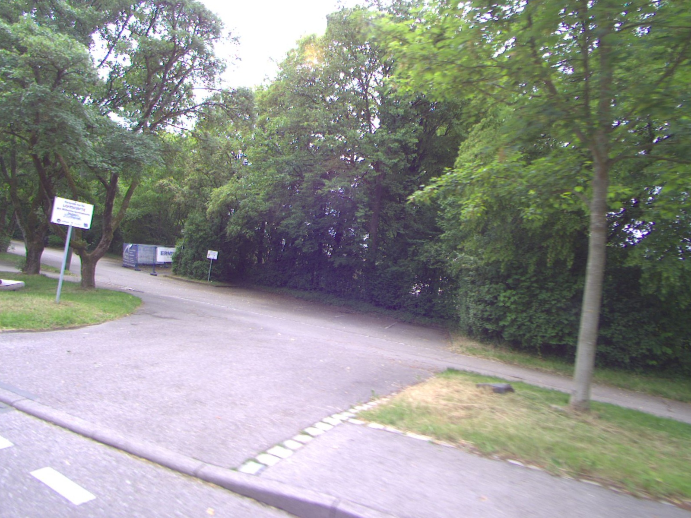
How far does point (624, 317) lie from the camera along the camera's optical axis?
38.5ft

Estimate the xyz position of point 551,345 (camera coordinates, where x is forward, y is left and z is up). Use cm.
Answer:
(1222, -580, -234)

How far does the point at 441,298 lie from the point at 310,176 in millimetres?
8382

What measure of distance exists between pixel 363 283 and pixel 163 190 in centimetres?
2128

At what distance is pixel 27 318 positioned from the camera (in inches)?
267

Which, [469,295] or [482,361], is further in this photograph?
[469,295]

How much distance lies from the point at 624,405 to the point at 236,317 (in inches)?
391

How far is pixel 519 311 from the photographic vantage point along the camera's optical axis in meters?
12.7

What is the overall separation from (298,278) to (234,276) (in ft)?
21.2

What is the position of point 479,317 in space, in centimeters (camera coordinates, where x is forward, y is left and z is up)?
(1385, -428, -183)

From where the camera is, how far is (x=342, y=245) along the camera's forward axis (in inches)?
960

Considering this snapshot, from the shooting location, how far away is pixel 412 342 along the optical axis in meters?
13.4

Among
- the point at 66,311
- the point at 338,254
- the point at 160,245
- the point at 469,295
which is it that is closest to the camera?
the point at 66,311

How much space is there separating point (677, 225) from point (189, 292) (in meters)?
19.0

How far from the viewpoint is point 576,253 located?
12282mm

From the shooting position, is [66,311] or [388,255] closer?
[66,311]

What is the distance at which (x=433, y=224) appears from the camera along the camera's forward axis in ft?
70.5

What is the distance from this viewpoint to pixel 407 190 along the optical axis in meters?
23.8

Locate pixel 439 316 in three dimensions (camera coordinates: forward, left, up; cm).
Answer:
(2072, -449, -269)

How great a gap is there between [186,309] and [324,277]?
13.8 meters

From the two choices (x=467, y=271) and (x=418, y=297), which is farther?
(x=418, y=297)

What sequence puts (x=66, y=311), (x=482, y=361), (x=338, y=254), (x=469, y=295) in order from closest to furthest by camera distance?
1. (x=66, y=311)
2. (x=482, y=361)
3. (x=469, y=295)
4. (x=338, y=254)

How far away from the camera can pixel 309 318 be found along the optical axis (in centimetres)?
1631
